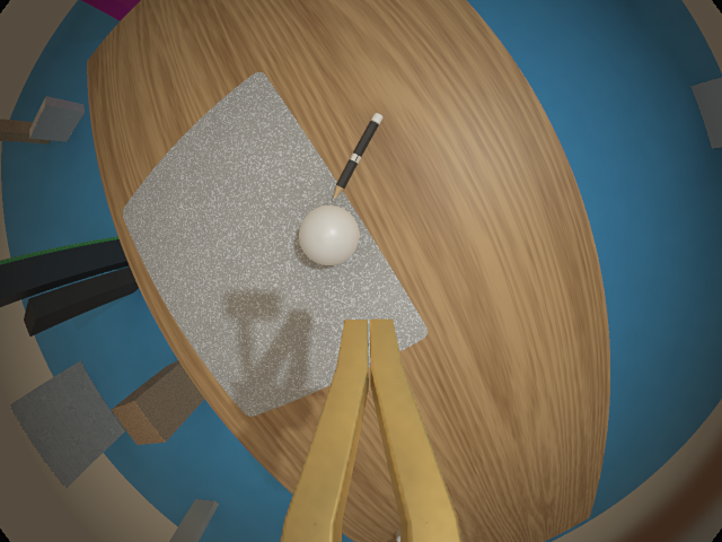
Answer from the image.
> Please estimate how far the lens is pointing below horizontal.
Approximately 77°
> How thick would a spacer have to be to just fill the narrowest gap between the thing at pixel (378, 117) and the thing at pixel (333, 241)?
Approximately 1.2 cm
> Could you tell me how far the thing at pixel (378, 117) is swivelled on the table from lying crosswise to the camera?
Approximately 63°
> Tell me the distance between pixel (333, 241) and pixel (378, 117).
Approximately 13.5 cm
